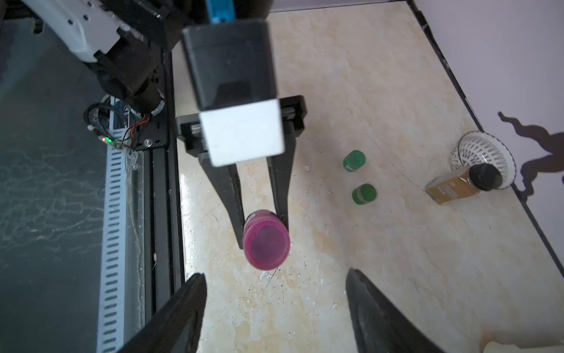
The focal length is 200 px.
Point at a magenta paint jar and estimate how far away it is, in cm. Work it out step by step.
Position in the image: (265, 232)
Edge pixels: (243, 240), (290, 240)
Size in the image = 290 - 243 = 47 px
Real size ≈ 3.3 cm
Depth = focal length × real size / size in the image = 200 × 3.3 / 47 = 14.0 cm
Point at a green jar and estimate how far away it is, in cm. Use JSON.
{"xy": [355, 159], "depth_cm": 39.5}
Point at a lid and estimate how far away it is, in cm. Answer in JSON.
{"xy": [486, 179], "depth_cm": 32.2}
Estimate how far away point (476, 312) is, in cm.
35.4
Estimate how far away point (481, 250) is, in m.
0.390
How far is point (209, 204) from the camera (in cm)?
38.2
